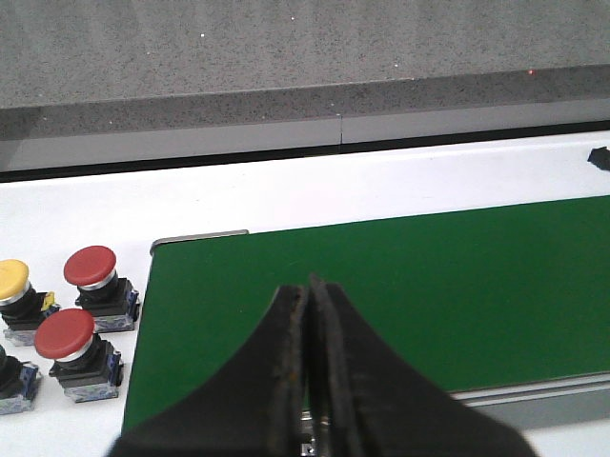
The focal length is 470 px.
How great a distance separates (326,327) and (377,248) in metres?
0.274

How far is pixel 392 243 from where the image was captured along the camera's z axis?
0.367 m

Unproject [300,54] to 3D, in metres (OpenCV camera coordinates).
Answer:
(-0.006, -0.180, 0.552)

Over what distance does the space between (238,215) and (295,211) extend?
0.200ft

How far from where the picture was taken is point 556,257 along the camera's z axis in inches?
13.72

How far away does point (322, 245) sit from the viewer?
36.9 centimetres

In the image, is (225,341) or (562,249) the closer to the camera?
(225,341)

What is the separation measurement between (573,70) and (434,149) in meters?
0.165

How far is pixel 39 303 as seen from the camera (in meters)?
0.377

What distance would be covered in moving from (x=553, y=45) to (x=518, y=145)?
11.7 centimetres

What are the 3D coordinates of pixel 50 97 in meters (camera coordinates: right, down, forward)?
(-0.270, -0.117, 0.500)

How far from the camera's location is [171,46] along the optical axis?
58.4 cm

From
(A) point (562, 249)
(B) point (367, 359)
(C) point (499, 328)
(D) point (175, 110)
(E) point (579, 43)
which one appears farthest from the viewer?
(E) point (579, 43)

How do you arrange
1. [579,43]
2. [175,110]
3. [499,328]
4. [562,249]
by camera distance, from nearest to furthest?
1. [499,328]
2. [562,249]
3. [175,110]
4. [579,43]

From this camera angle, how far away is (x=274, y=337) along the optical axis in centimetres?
8.9

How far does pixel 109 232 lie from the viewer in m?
0.485

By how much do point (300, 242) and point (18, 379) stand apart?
0.227 m

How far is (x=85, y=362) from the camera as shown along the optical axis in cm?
32.7

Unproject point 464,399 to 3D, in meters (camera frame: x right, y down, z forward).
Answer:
(0.094, 0.114, 0.280)

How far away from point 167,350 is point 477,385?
195 mm

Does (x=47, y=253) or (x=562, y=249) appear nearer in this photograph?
(x=562, y=249)

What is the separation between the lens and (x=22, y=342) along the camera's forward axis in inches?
15.24

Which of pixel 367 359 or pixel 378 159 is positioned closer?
pixel 367 359
